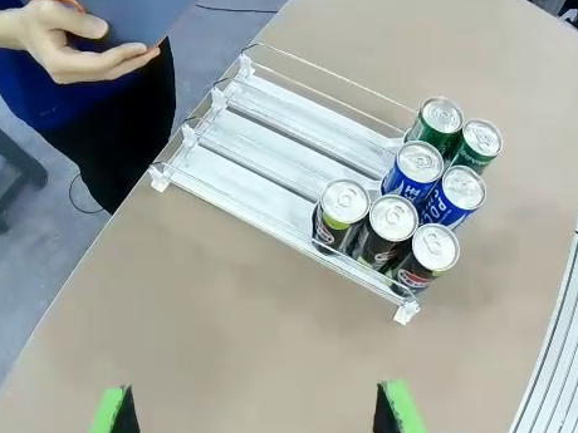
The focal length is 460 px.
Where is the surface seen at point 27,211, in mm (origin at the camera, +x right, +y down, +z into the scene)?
(-978, -34, 1497)

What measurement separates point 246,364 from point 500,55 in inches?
26.82

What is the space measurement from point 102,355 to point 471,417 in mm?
466

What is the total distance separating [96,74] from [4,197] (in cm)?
138.7

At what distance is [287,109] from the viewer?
25.38 inches

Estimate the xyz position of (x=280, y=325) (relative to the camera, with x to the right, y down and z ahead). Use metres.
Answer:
(-0.009, 0.130, 0.527)

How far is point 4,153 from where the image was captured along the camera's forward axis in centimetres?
132.6

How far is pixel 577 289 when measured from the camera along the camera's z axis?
0.707m

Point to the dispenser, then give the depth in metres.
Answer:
(269, 155), 0.614 metres

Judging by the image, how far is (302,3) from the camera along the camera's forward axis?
74.8 cm

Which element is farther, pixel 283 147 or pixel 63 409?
pixel 283 147

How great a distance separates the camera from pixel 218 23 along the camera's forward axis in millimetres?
1917

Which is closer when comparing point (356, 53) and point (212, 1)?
point (356, 53)

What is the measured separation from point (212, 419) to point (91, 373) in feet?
0.528

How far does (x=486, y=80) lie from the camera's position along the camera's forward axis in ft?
2.307

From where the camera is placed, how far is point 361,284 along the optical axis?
54.9 centimetres

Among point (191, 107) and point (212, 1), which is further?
point (212, 1)

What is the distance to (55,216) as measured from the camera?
1.497m
